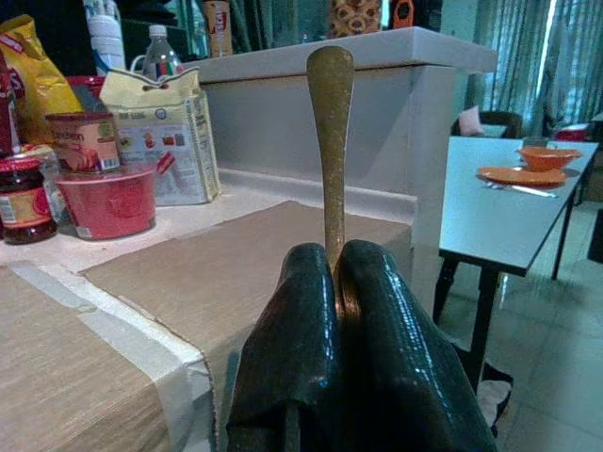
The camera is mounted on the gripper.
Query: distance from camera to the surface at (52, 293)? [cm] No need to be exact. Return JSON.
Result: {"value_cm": 38}
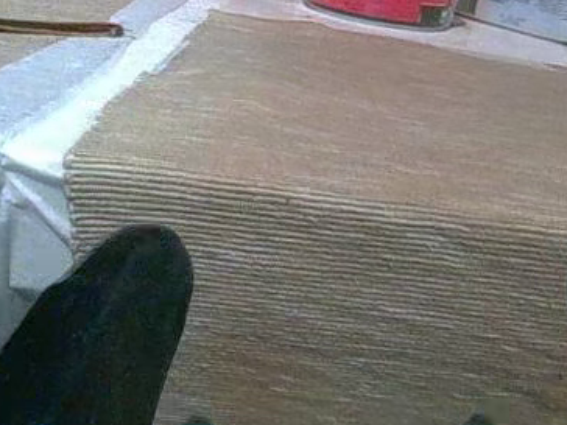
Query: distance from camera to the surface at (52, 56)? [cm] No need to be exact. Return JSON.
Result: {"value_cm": 21}
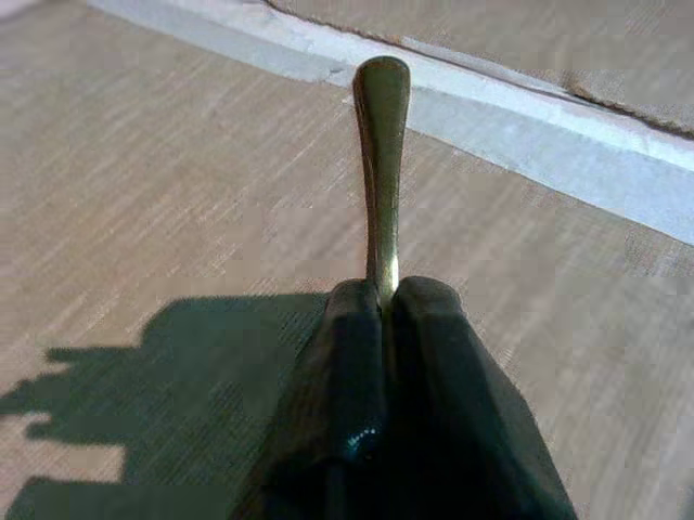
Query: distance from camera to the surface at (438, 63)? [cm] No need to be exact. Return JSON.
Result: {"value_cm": 15}
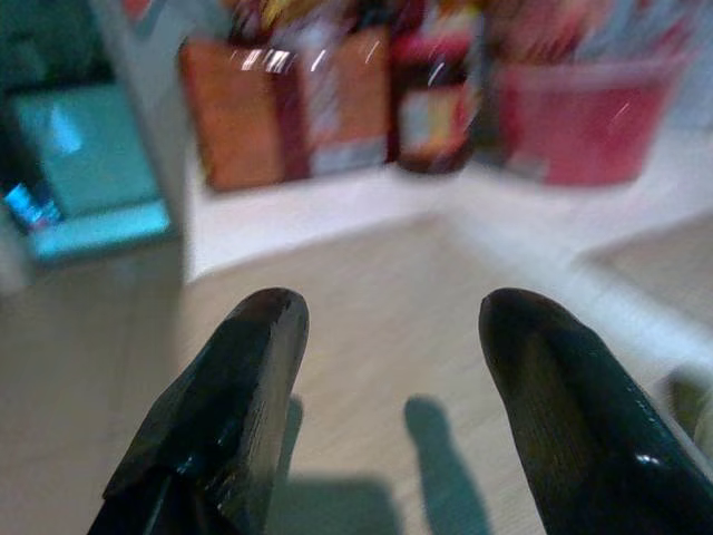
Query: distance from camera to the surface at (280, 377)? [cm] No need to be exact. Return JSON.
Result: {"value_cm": 8}
